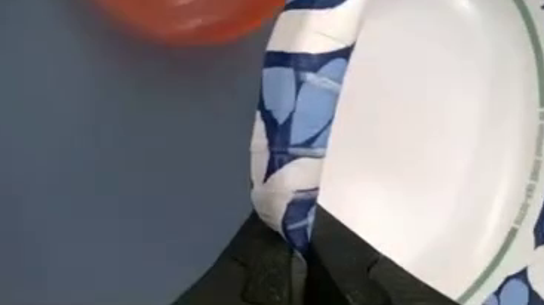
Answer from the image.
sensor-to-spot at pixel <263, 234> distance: 8 cm
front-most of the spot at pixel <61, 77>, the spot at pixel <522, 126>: The spot at pixel <522, 126>
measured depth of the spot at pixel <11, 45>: 24 cm
